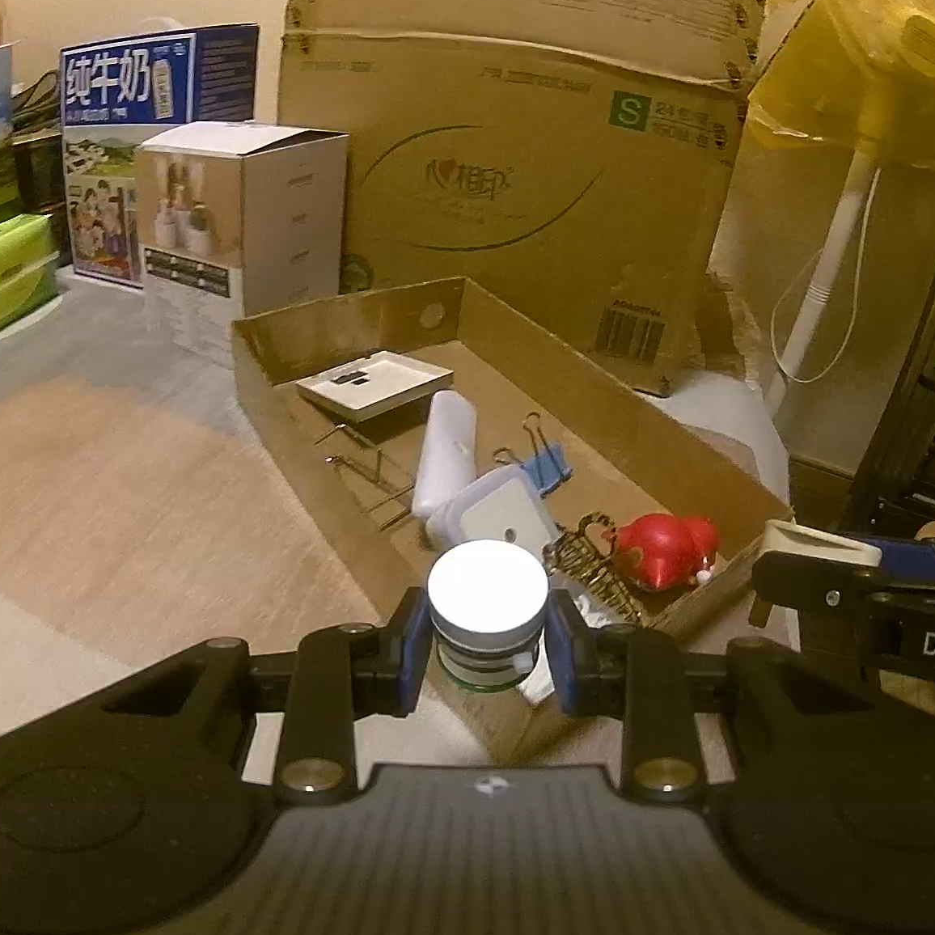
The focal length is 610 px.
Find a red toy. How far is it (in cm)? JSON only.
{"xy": [668, 544], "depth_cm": 32.7}
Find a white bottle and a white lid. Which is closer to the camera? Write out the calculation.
White bottle: at (445, 443), depth: about 37.8 cm
White lid: at (487, 590), depth: about 14.5 cm
Comparison: 14.5 < 37.8
Answer: white lid
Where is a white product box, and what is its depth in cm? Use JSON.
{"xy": [239, 209], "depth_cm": 37.8}
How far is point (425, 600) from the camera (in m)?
0.141
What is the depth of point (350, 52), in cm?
41.9
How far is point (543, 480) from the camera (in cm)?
39.9
